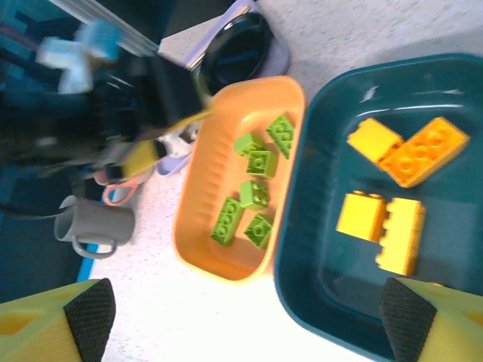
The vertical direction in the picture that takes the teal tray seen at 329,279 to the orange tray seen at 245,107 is up.
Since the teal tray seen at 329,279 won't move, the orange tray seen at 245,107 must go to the right in the image to meet it.
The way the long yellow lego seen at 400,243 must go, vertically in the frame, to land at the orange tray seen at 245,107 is up.
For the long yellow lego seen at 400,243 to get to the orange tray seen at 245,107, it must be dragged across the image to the left.
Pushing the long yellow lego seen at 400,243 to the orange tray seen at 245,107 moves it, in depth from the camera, farther
